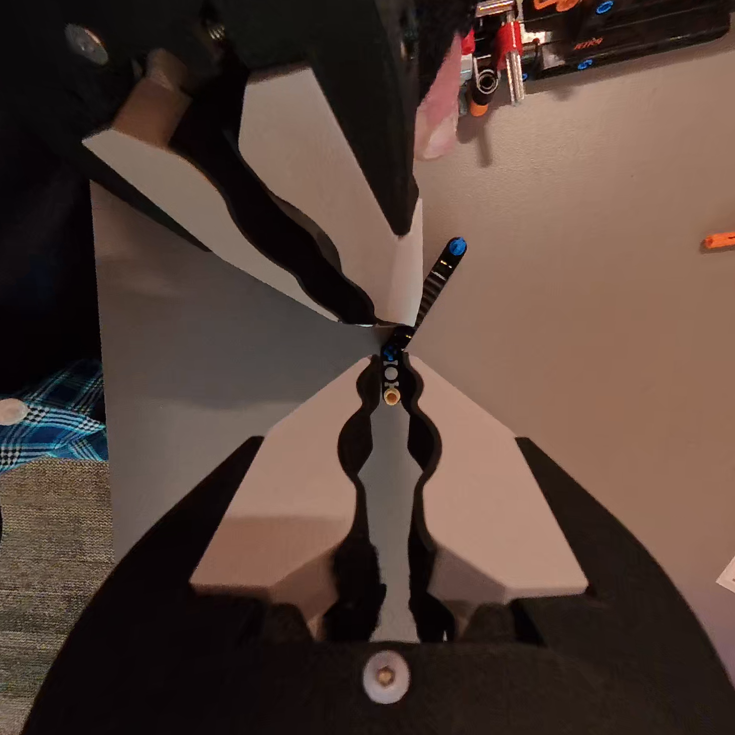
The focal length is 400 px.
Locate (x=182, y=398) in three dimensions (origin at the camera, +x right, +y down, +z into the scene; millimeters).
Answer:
(-80, 15, 183)

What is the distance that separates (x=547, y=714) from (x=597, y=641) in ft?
0.050

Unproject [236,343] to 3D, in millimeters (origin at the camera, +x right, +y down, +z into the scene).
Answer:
(-55, -9, 179)

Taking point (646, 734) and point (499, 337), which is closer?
point (646, 734)

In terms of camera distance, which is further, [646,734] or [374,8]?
[374,8]

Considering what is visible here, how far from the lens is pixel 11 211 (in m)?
0.169

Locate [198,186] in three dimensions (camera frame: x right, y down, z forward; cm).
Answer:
(-4.2, -4.4, 10.8)

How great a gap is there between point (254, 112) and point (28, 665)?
5.072 ft

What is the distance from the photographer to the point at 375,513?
7.00 inches

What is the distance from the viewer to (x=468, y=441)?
91mm

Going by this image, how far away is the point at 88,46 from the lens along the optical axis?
82 mm

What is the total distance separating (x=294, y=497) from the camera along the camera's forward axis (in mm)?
78

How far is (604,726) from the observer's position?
4.1cm

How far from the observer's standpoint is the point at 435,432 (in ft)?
0.307

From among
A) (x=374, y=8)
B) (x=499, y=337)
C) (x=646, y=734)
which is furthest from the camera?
(x=499, y=337)

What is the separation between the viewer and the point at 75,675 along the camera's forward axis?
0.052 metres

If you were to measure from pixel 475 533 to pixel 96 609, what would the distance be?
0.060 meters

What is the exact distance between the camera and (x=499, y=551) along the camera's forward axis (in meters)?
0.065

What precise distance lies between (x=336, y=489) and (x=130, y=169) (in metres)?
0.096

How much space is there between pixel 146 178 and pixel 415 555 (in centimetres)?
16.5

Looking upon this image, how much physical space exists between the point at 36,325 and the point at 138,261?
60 millimetres

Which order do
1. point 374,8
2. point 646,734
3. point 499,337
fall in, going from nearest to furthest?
point 646,734 < point 374,8 < point 499,337
